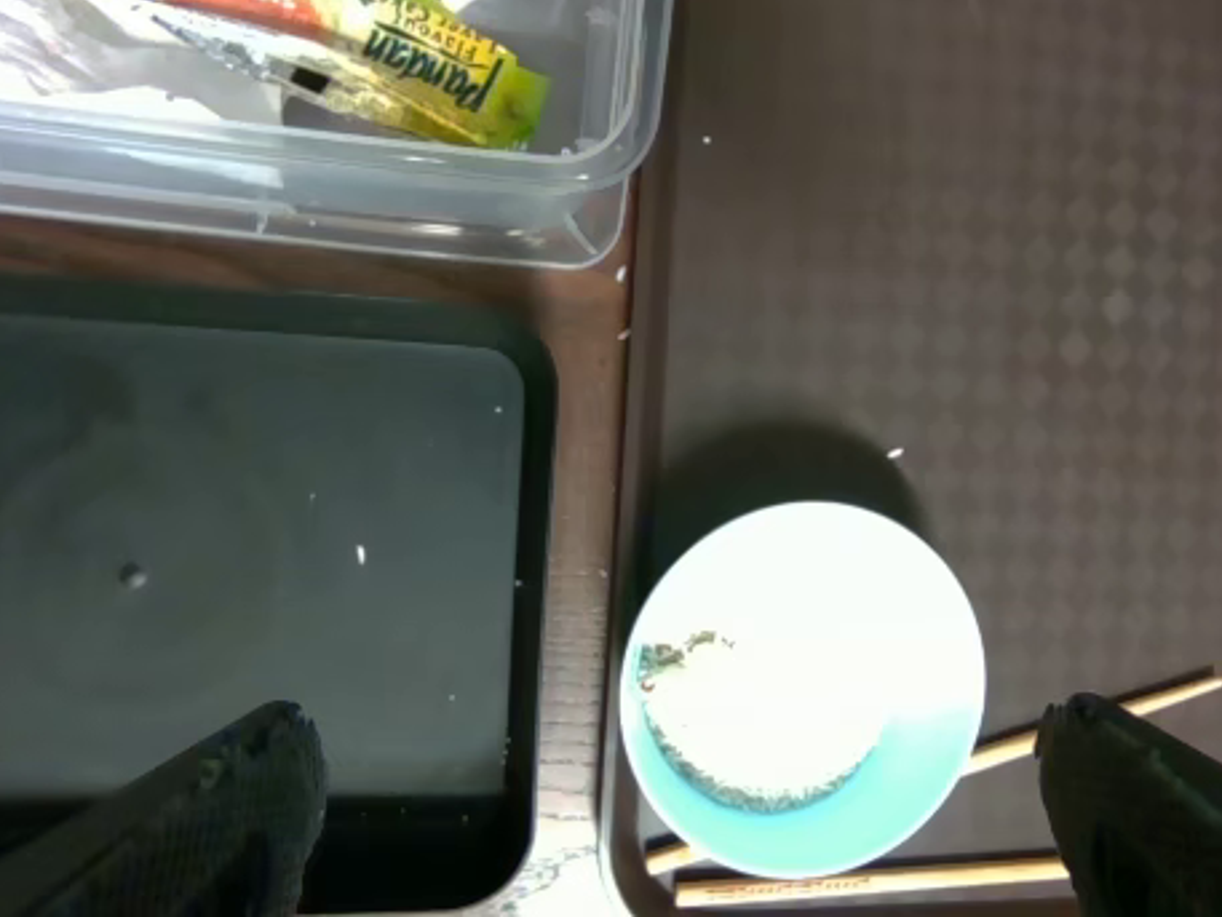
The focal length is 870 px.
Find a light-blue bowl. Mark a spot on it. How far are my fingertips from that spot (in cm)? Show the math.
Where the fingertips would meet: pixel (666, 743), depth ≈ 9.5 cm
Light-blue bowl: pixel (814, 565), depth ≈ 30.6 cm
Forward = object depth − fingertip depth = 30.6 − 9.5 = 21.1 cm
Right of the fingertips ≈ 5.0 cm
Down from the fingertips ≈ 1.2 cm
Straight-line distance = √(forward² + right² + down²) = √(21.1² + 5.0² + 1.2²) = 21.7 cm
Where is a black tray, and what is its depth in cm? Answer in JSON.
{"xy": [76, 431], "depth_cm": 28.1}
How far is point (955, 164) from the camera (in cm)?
33.3
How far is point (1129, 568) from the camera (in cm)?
34.5
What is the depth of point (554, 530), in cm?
30.7
